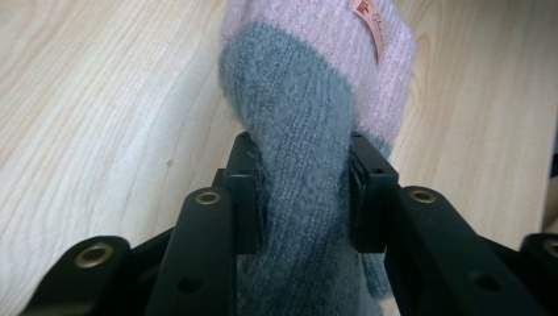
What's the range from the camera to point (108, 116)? Approx. 0.161 metres
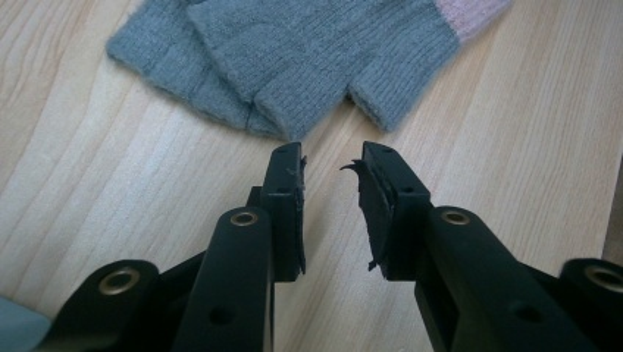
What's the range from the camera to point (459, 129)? Approx. 0.150 metres
